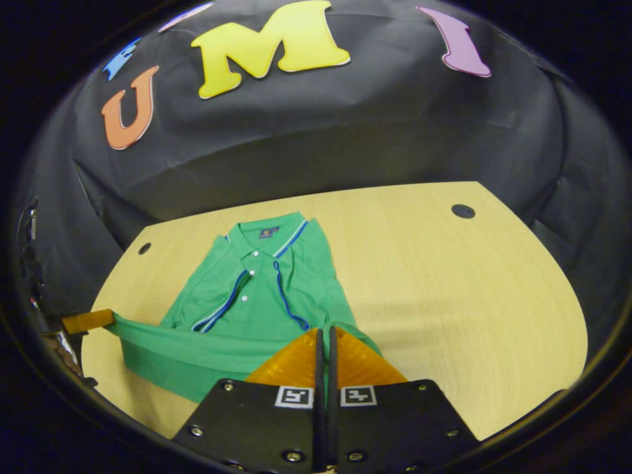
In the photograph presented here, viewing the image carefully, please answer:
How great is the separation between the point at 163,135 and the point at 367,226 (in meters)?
0.588

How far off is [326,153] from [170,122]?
0.435 m

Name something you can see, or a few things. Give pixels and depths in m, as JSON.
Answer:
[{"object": "desk", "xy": [461, 290], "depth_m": 0.233}, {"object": "shirt", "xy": [258, 283], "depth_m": 0.316}]

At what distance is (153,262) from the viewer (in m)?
0.430

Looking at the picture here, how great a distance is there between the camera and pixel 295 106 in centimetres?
36.5

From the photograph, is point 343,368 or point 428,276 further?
point 428,276

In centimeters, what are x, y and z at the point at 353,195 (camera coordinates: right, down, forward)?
(8.7, -11.2, 48.4)

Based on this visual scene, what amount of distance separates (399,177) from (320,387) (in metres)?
0.515

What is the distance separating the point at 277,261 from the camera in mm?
348

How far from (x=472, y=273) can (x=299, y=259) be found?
10.90 inches

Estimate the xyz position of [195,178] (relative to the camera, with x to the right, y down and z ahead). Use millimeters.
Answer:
(-330, -183, 488)

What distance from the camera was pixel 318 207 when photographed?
46.8cm

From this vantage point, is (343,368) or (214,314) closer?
(343,368)

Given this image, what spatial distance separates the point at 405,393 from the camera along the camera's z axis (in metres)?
0.056

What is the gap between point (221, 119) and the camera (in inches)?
15.15

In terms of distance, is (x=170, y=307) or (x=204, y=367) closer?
(x=204, y=367)

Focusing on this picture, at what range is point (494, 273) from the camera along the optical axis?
0.765 ft

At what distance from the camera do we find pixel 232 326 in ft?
0.844
